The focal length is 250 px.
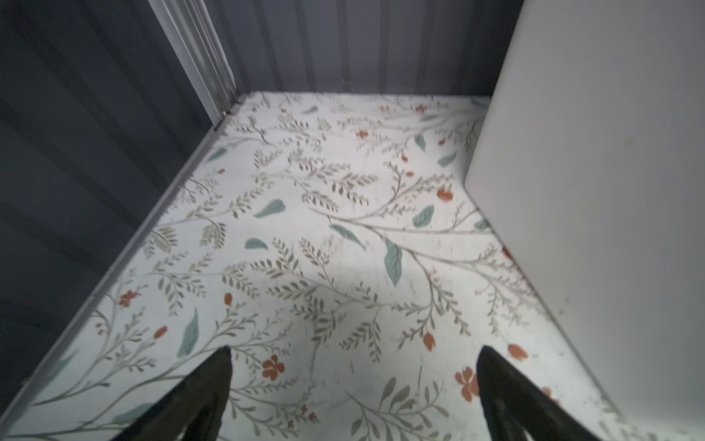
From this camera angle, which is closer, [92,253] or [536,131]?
[536,131]

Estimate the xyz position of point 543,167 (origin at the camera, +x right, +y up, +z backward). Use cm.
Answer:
(11.7, 3.0, -15.1)

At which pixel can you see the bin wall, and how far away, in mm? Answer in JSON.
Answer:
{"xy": [592, 192], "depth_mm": 127}

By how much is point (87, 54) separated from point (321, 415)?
0.368 metres

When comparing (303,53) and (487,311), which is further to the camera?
(303,53)

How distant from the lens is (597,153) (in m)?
0.120

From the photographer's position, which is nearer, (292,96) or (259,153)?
(259,153)

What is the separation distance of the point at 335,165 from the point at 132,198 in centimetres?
24.7

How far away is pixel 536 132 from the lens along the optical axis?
0.494 feet

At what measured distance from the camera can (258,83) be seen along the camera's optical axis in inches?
16.22

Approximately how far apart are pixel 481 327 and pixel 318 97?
34.0 cm

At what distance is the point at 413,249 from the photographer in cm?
21.3

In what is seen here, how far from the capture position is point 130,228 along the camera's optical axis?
0.297 metres

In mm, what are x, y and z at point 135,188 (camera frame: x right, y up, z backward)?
(-263, 36, -299)

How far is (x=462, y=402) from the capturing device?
5.94 inches

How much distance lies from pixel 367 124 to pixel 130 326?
0.299 meters

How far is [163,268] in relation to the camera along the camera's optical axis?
21.6 centimetres

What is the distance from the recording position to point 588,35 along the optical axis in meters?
0.113
